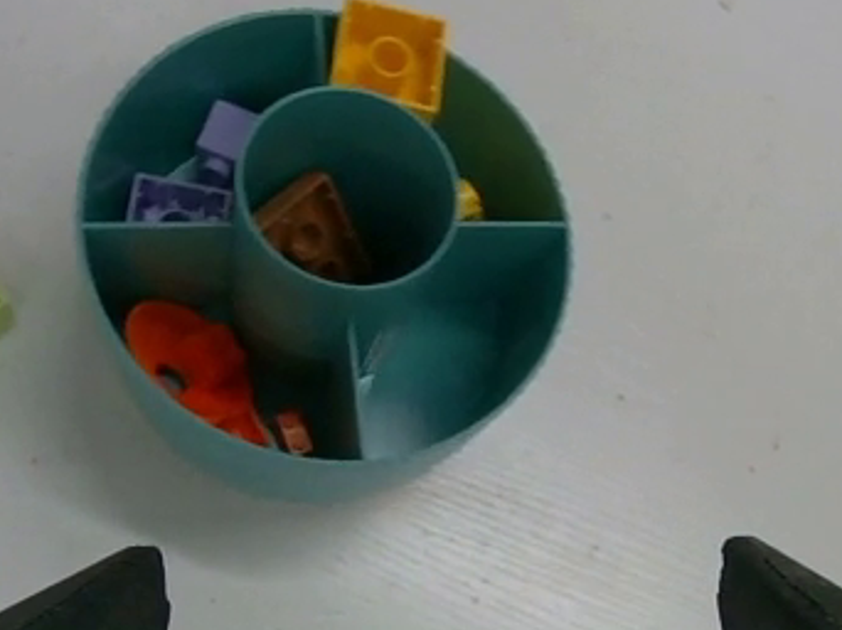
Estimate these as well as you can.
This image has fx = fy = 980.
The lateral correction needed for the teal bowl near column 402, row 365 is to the left.
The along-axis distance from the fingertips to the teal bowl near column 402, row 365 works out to 17.7 centimeters.
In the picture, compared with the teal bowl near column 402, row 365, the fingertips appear lower.
